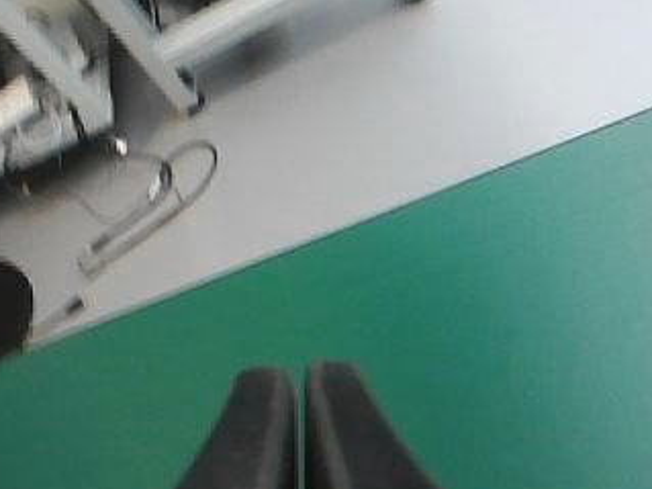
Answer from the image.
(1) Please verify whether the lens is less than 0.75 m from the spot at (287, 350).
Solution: Yes.
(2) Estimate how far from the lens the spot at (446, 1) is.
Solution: ~2.03 m.
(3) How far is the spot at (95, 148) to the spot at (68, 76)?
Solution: ~0.18 m.
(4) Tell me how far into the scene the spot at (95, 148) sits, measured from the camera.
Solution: ~2.30 m.
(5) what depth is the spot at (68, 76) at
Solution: ~2.20 m.
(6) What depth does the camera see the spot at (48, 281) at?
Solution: ~2.07 m.
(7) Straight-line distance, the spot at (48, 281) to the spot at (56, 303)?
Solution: ~0.08 m.
